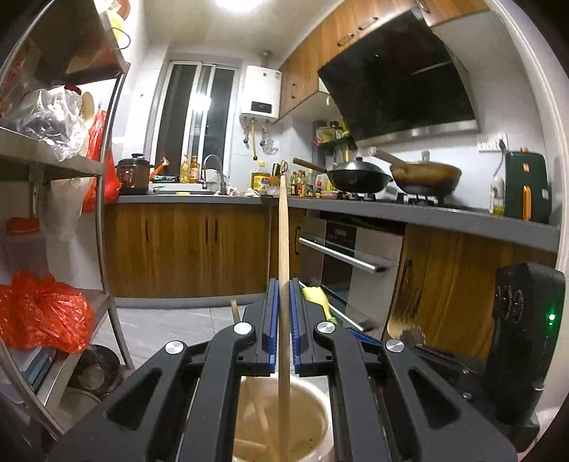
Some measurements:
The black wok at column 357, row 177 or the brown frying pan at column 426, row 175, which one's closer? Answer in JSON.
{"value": "brown frying pan"}
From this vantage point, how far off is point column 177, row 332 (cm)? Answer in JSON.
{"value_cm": 110.1}
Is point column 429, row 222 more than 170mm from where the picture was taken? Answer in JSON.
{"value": true}
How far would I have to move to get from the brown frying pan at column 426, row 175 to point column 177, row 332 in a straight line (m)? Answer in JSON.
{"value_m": 1.454}
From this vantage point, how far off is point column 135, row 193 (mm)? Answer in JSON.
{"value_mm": 1222}
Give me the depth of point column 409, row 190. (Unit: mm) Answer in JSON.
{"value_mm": 734}
